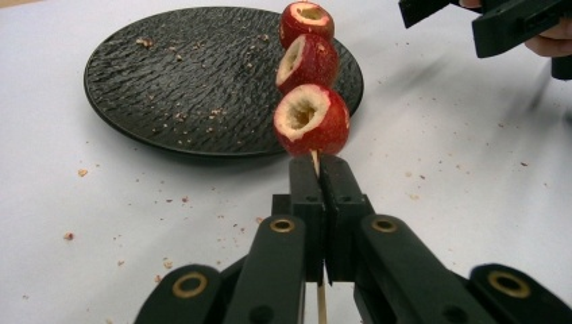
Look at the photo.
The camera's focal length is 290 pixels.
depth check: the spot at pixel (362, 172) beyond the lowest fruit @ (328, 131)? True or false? true
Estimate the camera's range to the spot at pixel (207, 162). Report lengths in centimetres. 19.0
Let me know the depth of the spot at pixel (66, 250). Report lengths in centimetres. 14.3
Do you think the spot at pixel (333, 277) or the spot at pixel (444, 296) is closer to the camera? spot at pixel (444, 296)
